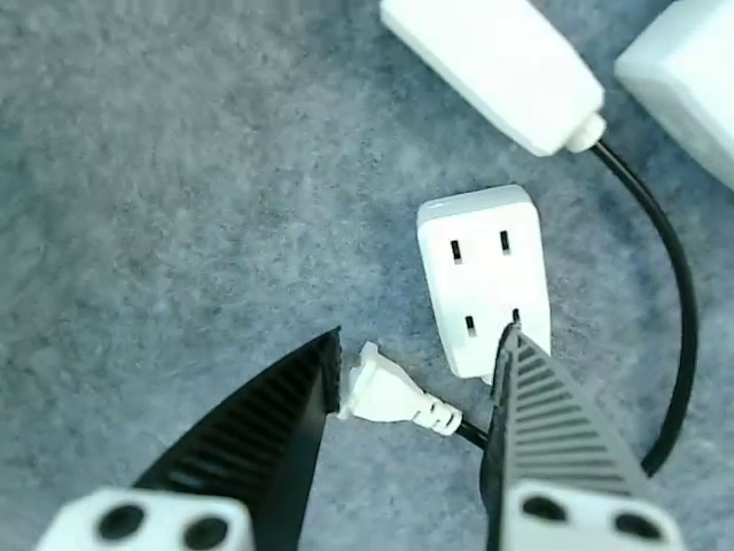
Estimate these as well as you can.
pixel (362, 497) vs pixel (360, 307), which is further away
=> Farther: pixel (362, 497)
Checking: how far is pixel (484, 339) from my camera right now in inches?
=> 5.8 inches, roughly.
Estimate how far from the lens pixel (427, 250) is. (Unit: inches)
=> Its depth is about 5.5 inches.
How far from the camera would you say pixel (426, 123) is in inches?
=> About 5.3 inches from the camera.
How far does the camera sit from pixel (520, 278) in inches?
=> 5.5 inches from the camera.
